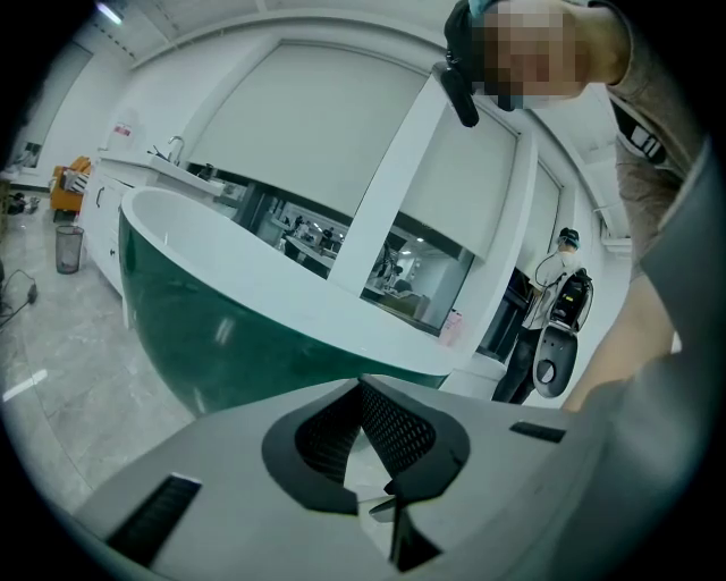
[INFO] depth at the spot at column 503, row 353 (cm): 137.8
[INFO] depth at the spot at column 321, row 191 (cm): 95.0
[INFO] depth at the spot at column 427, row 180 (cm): 99.1
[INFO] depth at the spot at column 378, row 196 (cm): 85.8
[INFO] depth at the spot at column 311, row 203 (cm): 120.5
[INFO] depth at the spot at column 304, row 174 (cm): 92.2
